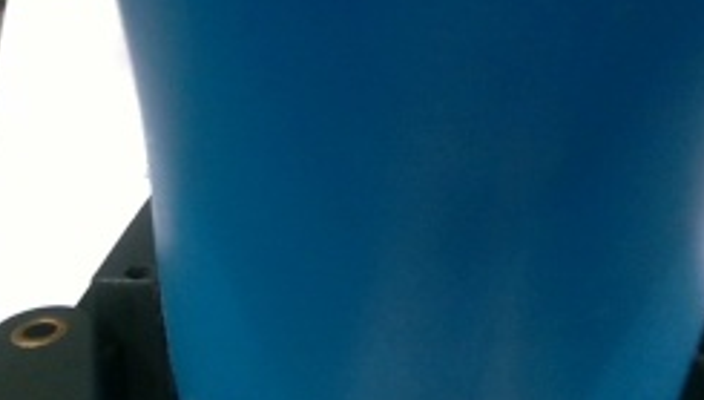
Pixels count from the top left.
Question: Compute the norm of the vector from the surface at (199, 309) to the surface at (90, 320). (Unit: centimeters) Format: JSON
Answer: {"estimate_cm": 2.1}

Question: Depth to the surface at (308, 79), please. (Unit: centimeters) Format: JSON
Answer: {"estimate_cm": 4.4}

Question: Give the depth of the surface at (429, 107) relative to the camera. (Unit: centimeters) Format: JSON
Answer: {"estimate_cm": 4.4}

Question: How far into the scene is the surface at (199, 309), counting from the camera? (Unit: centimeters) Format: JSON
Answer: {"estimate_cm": 6.3}

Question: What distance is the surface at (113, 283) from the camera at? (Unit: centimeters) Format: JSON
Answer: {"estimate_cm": 7.9}

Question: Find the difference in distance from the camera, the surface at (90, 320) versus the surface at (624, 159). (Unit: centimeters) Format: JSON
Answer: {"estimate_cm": 2.7}

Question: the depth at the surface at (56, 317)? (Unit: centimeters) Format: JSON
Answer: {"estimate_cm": 7.4}

